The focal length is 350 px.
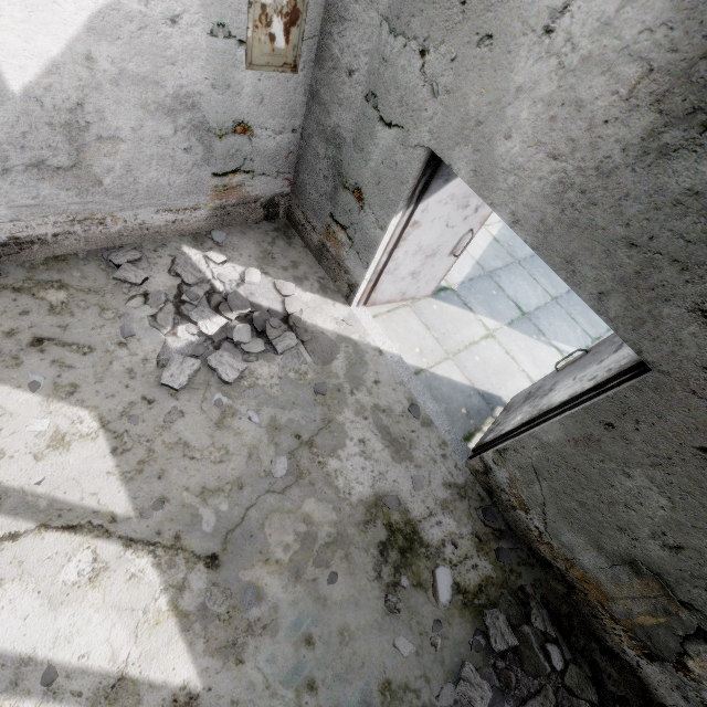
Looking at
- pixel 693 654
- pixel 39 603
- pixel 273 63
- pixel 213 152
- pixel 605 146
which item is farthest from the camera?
pixel 213 152

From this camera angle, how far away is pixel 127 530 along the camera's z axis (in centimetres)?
279

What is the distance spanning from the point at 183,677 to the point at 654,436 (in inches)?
143

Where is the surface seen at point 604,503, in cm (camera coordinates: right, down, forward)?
(203, 121, 285)

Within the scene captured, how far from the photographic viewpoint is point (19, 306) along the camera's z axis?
3434 millimetres

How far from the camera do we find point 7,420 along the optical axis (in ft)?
9.60

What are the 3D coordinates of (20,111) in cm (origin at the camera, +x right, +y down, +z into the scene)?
(-261, -190, 277)

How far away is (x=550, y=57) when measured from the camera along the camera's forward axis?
2.13m

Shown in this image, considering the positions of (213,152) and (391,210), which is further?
(213,152)

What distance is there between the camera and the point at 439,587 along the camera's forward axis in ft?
10.7

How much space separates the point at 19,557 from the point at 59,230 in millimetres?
3019

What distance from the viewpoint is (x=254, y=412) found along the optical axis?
11.8 feet

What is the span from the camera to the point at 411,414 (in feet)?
13.6

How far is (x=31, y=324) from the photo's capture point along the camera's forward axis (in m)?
3.38

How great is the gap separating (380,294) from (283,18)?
9.51 ft

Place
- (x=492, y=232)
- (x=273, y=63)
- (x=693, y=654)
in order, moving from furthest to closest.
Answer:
1. (x=492, y=232)
2. (x=273, y=63)
3. (x=693, y=654)

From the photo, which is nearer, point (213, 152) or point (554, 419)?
point (554, 419)

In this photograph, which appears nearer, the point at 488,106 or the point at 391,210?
the point at 488,106

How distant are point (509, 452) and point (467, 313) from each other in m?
2.69

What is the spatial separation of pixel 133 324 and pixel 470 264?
5262mm

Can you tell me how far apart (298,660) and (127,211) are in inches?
180

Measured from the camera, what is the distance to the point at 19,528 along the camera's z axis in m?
2.60

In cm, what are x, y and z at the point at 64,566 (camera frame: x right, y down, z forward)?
(-210, 155, 257)
